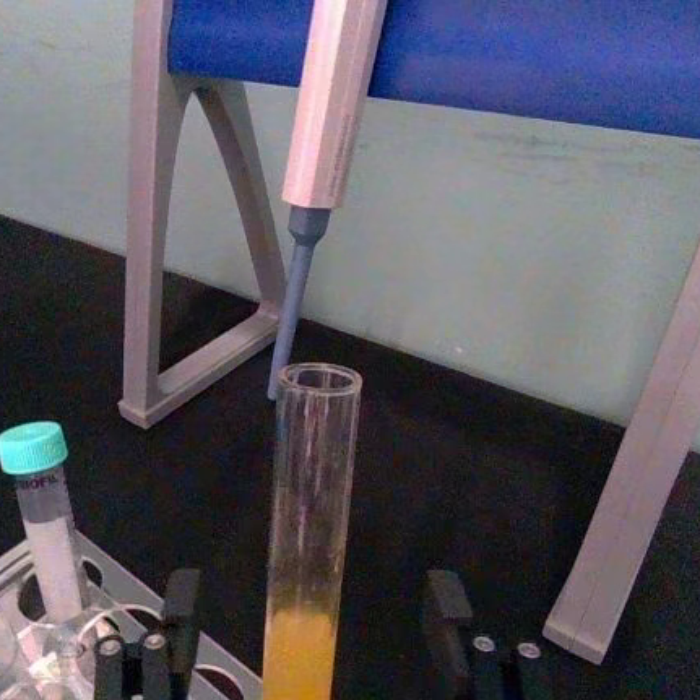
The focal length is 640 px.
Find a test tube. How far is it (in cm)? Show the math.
Position in the image: (315, 413)
Edges: (270, 541), (344, 548)
Apparent size = sqrt((344 - 270)^2 + (548 - 541)^2) = 74 px
Real size: about 1.7 cm
Depth = focal length * real size / apparent size = 640 * 1.7 / 74 = 14.7 cm
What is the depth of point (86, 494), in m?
0.367
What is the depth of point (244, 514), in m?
0.353
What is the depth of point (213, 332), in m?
0.516
